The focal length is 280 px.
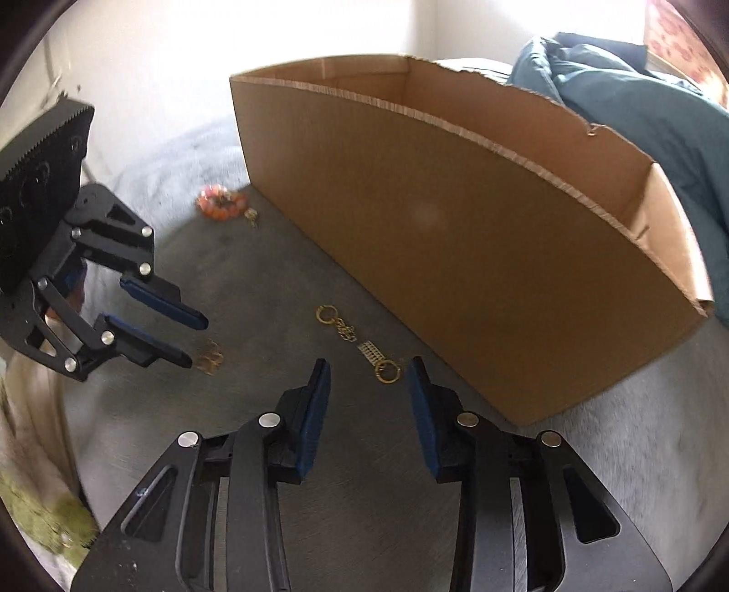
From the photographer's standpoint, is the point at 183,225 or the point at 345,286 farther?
the point at 183,225

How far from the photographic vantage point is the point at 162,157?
301 millimetres

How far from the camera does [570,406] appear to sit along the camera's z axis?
3.35 inches

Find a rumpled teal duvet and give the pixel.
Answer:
[638, 114]

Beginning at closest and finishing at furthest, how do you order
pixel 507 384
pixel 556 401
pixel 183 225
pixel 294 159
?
pixel 556 401 < pixel 507 384 < pixel 294 159 < pixel 183 225

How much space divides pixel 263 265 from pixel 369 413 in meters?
0.122

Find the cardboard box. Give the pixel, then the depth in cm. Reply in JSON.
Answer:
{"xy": [456, 255], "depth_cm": 9.2}

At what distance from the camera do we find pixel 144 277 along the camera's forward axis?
118mm

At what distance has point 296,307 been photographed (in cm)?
16.7

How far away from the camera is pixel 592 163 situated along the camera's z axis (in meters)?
0.171

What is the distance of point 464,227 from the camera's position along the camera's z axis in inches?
3.21

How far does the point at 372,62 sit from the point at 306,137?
206 millimetres

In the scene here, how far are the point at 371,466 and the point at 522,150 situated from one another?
29.3 cm

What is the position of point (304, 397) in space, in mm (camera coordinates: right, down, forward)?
(-24, 34, 94)

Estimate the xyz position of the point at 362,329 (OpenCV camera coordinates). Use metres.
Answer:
(-0.006, 0.017, 0.161)

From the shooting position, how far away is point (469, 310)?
105 millimetres

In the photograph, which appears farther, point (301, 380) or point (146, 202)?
point (146, 202)

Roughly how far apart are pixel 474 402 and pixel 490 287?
77 millimetres

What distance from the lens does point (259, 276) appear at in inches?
7.04

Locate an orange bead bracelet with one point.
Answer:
(221, 205)
